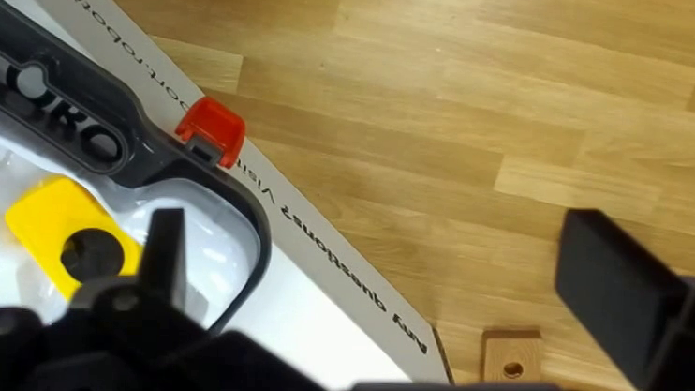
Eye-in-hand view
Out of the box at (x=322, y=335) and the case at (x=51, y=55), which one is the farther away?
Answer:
Probably the box.
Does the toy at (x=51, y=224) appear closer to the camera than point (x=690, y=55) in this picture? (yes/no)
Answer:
Yes.
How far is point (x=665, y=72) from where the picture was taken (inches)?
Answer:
That's 18.4 inches.
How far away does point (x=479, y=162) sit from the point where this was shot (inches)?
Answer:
Estimated at 19.0 inches.
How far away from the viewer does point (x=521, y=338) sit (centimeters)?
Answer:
Depth: 53.1 centimeters.
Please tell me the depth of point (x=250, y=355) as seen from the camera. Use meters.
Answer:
Its depth is about 0.094 meters.
